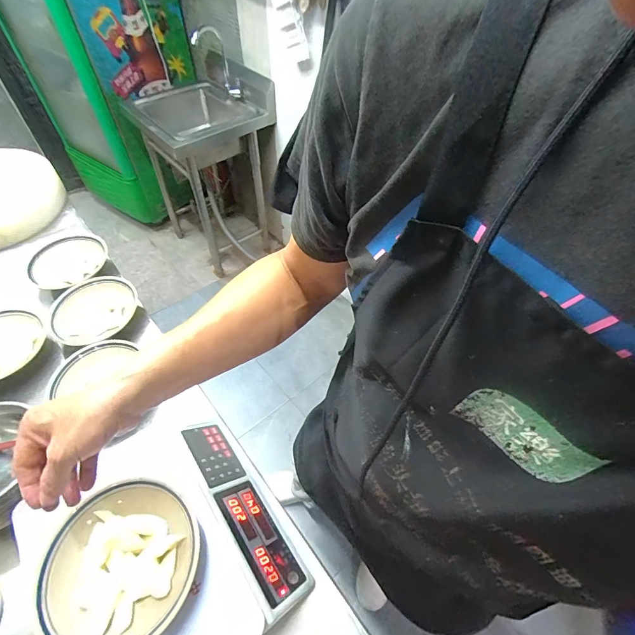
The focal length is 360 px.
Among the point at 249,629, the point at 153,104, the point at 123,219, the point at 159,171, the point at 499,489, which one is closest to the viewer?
the point at 499,489

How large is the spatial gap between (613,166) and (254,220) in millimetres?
2300

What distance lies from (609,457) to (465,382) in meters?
0.084

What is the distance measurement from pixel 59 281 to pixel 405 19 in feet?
3.171

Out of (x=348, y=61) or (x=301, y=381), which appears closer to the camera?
(x=348, y=61)

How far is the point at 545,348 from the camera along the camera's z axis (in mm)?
205

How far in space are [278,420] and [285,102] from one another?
132.9 centimetres

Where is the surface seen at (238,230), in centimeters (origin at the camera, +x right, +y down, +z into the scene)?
(-49.0, -54.2, 223.0)

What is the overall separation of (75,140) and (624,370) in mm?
2395

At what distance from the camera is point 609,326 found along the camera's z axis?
0.177 metres

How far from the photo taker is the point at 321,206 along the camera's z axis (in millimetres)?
301

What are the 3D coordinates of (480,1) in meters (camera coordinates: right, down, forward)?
(0.081, -0.156, 0.177)

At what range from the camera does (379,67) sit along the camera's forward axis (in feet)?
0.706

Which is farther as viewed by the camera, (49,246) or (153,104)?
(153,104)

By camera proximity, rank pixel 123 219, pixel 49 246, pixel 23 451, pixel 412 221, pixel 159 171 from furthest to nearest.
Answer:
pixel 123 219 > pixel 159 171 > pixel 49 246 > pixel 23 451 > pixel 412 221

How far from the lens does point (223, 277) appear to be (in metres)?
2.011

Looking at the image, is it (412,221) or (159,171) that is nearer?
(412,221)

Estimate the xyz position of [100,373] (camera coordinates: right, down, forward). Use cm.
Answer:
(-46.6, 12.1, 78.3)

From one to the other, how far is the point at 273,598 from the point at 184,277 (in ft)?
5.539

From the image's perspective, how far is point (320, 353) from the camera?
1670 mm

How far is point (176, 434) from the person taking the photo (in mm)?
640

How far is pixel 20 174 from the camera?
1.143m

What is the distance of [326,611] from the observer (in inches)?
22.89
